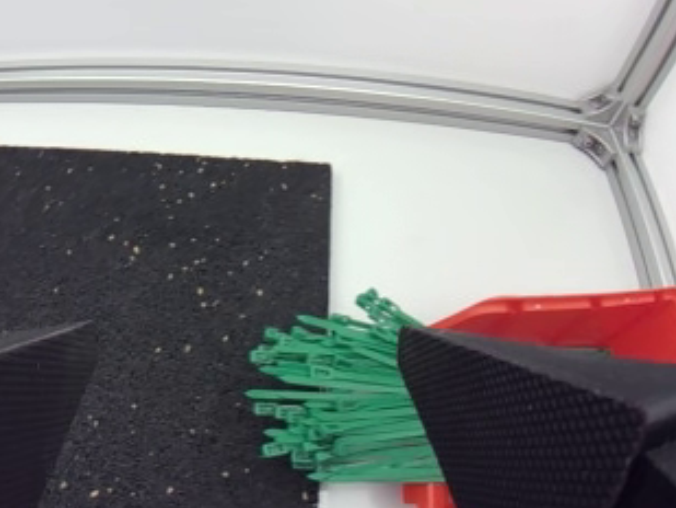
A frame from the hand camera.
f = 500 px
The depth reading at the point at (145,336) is 37.9 cm.
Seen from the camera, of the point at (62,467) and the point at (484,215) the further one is the point at (484,215).
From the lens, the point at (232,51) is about 51.1 cm away.
